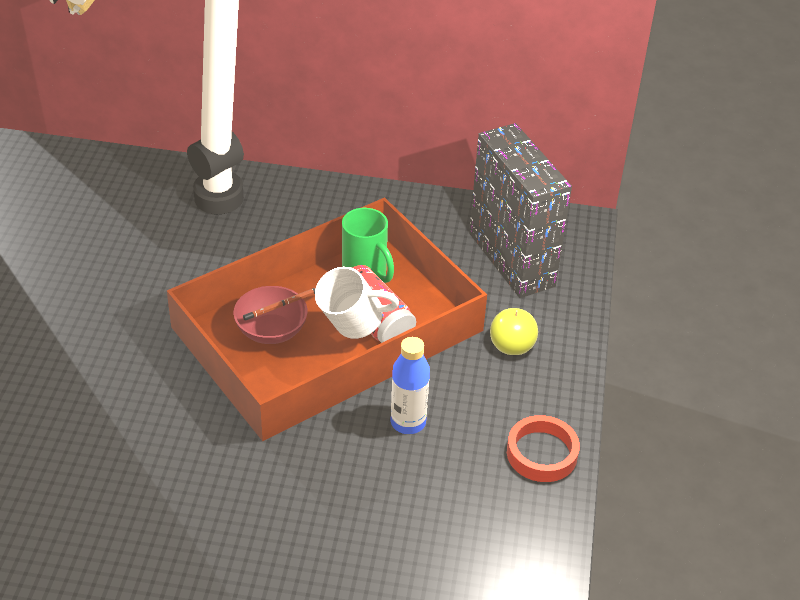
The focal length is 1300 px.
**Question:** The point at (583,193) nearer to the lens than the mug at pixel (367,242)?
**Answer:** No.

**Question:** When you look at this photo, can you tell me which of the two, the point at (607,15) or the point at (551,467), is positioned farther away from the camera that took it? Answer in a sentence.
**Answer:** I'd go with the point at (607,15).

**Question:** How much further from the camera does the point at (719,415) appear to be than the point at (541,426)? Answer in a sentence.
**Answer:** The gap is 2.9 feet.

**Question:** How much farther than the point at (220,386) is the point at (126,141) from the camera? Tell me briefly.
**Answer:** Estimated 2.1 feet.

**Question:** From the mug at pixel (367,242), how far is the bowl at pixel (273,320)? Answer in a sentence.
**Answer:** They're about 0.6 feet apart.

